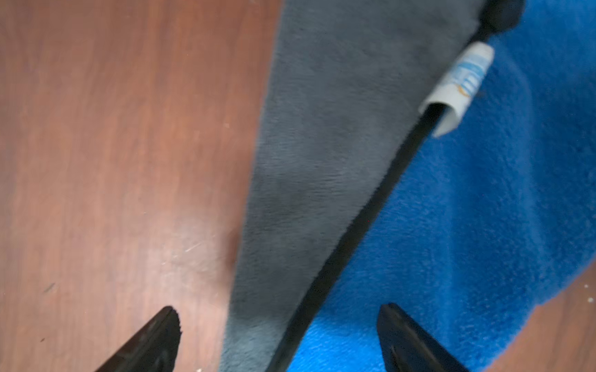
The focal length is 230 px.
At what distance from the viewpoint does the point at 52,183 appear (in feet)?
0.384

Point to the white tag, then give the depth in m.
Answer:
[463,80], 0.103 m

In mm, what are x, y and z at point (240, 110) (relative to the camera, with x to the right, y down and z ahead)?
(-31, -37, 120)

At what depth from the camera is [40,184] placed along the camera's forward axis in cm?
11.7

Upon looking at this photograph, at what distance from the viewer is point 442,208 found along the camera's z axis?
12.0 cm

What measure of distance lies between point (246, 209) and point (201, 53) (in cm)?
8.0

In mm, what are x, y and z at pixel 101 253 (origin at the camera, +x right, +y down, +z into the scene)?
(-109, 35, 121)

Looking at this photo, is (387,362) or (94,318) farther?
(94,318)

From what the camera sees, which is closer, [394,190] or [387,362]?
[387,362]

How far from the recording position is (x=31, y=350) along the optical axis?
12.2 cm

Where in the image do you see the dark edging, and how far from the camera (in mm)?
(357,231), 120 mm

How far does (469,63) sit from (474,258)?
3.37 inches

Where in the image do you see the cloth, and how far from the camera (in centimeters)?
(463, 216), 12.0 centimeters

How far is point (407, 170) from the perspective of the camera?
119 mm

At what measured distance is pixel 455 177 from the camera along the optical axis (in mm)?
120

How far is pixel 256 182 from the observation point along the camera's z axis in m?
0.122

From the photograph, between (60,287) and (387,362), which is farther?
(60,287)

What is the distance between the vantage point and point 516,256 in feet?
0.386

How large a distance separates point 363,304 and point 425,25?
130 millimetres

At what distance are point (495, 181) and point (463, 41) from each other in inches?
2.47
